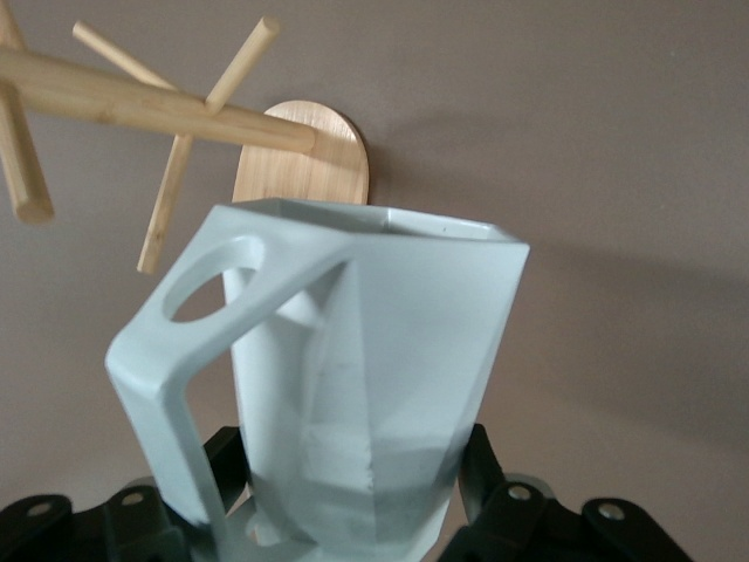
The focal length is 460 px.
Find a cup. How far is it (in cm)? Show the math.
Position in the image: (375, 386)
Endpoints: (107, 369), (481, 399)
Span in the image = sqrt((481 - 107)**2 + (399 - 369)**2) = 375 px
True span ~ 9.0 cm
Depth = focal length * true span / span in the image = 460 * 9.0 / 375 = 11.0 cm
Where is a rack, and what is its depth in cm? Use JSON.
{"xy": [163, 110], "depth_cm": 24.0}
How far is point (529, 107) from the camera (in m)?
0.335
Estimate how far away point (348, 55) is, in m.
0.378
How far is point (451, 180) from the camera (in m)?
0.366
